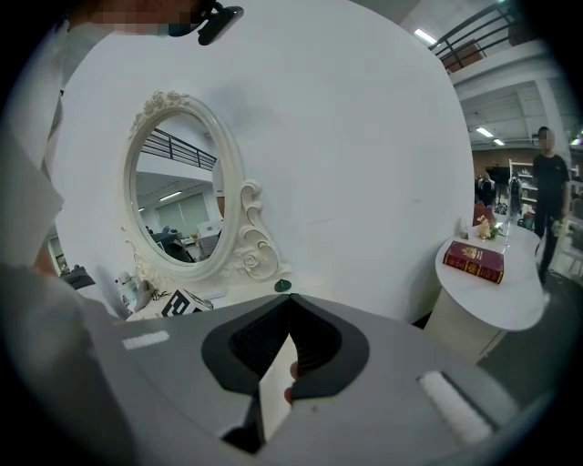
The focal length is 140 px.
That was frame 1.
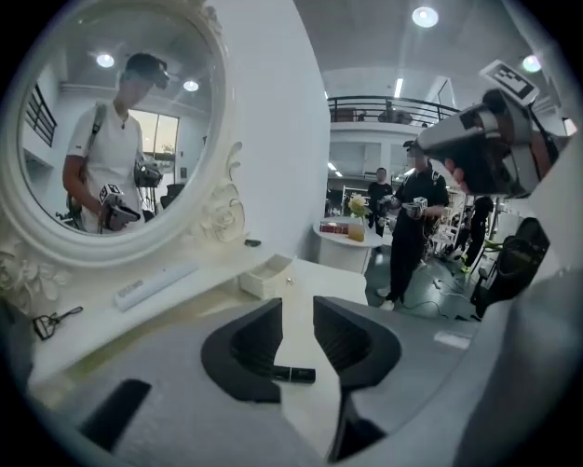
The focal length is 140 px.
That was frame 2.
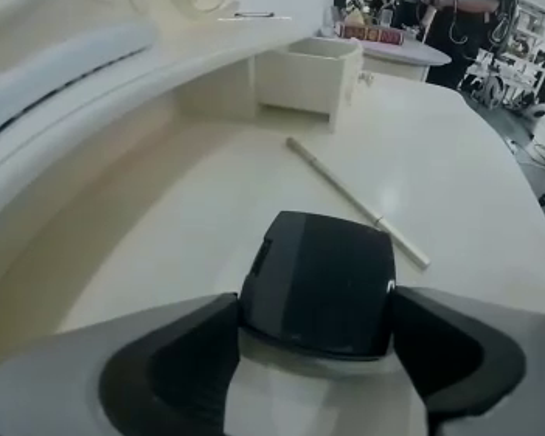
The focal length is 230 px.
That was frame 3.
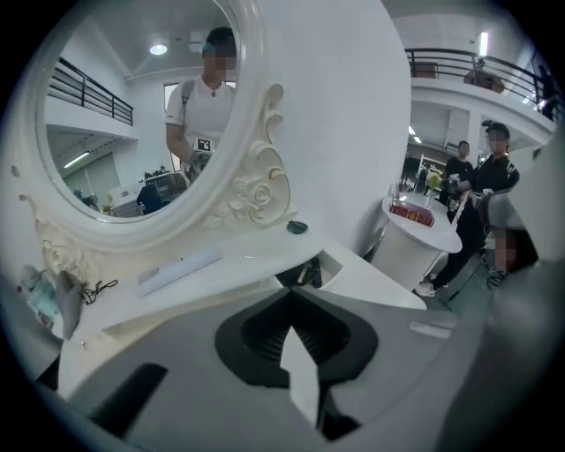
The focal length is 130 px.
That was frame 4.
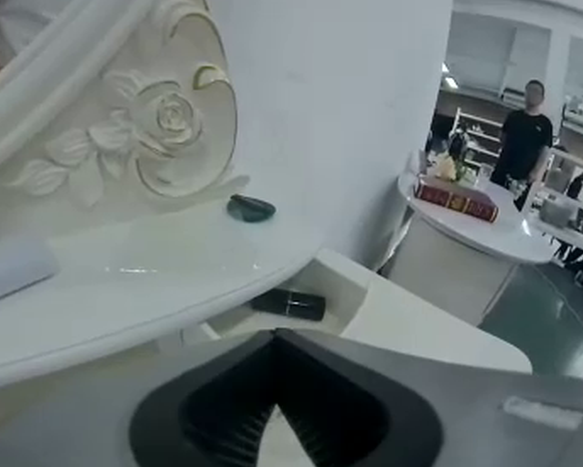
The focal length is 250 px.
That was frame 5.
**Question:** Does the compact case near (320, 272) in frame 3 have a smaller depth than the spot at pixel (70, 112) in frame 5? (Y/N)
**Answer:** Y

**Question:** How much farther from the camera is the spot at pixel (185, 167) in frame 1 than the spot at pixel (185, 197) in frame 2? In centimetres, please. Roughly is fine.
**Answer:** 308

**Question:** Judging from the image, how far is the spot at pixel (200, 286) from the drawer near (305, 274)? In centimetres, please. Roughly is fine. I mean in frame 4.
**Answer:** 21

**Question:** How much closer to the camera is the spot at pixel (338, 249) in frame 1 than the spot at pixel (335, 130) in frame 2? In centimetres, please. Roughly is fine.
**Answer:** 231

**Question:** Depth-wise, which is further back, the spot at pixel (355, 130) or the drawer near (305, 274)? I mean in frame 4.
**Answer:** spot at pixel (355, 130)

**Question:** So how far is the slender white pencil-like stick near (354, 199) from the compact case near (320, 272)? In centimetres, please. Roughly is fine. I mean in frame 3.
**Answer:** 7

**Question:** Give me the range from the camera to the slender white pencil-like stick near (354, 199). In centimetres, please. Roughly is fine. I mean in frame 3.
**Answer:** 16

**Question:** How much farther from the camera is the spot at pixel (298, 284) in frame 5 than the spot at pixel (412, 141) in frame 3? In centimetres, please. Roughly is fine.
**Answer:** 6

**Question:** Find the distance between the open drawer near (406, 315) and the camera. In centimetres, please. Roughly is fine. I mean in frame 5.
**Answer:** 32

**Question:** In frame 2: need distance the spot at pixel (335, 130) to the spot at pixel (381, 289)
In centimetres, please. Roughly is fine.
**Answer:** 339

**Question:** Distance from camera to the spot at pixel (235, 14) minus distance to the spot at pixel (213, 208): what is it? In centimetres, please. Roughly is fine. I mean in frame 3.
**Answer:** 10

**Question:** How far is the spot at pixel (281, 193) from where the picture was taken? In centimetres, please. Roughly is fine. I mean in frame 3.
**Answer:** 17

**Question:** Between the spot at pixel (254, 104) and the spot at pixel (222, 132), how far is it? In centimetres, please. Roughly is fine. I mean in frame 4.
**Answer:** 8

